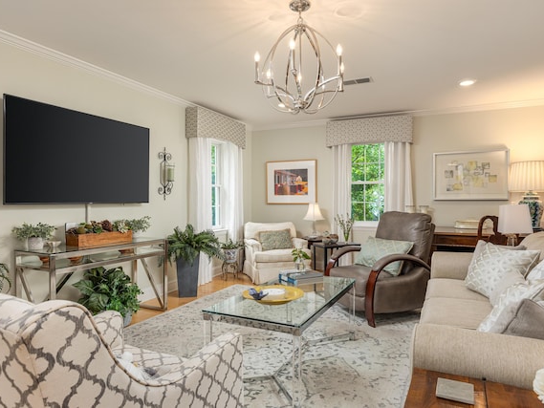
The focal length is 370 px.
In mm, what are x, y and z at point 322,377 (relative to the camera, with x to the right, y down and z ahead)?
(322, 1106, 2333)

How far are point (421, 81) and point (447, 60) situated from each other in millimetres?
584

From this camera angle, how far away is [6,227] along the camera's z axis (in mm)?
2899

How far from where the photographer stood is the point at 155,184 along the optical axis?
4.32m

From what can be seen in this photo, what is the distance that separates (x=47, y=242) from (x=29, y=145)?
2.56 feet

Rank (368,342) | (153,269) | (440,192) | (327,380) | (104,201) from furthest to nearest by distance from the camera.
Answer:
(440,192), (153,269), (104,201), (368,342), (327,380)

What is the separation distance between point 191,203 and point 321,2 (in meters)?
3.10

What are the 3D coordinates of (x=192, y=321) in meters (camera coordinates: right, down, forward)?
(-0.74, 1.10, 3.47)

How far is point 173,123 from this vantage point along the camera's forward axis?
458cm

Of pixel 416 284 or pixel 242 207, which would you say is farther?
pixel 242 207

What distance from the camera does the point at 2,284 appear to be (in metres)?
2.81

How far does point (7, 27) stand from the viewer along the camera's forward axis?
2.71 m

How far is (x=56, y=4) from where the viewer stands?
240cm

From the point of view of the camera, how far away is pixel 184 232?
438cm

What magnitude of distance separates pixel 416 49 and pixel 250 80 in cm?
165

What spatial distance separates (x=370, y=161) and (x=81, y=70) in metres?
3.93

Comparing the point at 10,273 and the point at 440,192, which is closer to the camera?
the point at 10,273

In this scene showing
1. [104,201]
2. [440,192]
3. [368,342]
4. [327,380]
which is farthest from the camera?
[440,192]

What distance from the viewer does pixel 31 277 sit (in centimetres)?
306

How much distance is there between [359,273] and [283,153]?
3.09m

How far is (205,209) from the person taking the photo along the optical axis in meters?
4.91

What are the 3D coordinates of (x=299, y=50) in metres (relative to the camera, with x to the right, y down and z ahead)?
(0.21, -1.17, 2.80)

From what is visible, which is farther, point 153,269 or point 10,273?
point 153,269
